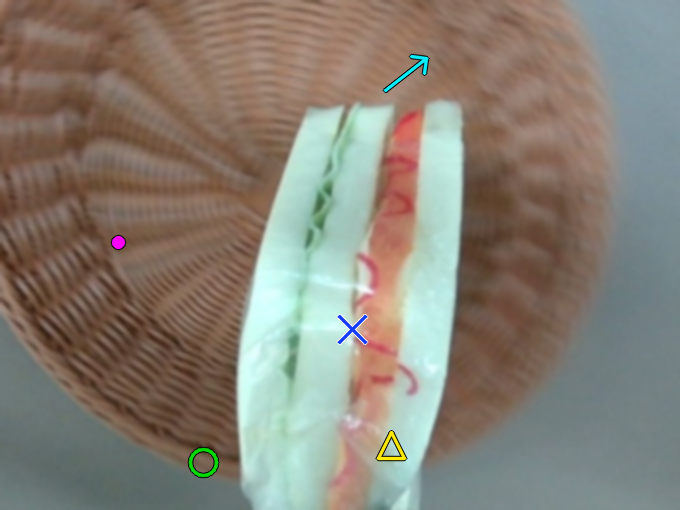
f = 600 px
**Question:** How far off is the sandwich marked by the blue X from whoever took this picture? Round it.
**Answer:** 0.13 m

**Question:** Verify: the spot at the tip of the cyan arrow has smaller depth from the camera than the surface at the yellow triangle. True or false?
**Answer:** False

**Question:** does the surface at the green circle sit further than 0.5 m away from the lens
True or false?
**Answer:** False

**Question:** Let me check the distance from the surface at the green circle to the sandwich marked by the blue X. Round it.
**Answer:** 0.22 m

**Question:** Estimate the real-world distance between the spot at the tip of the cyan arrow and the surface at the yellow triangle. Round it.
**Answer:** 0.21 m

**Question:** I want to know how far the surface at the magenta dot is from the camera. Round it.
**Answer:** 0.33 m

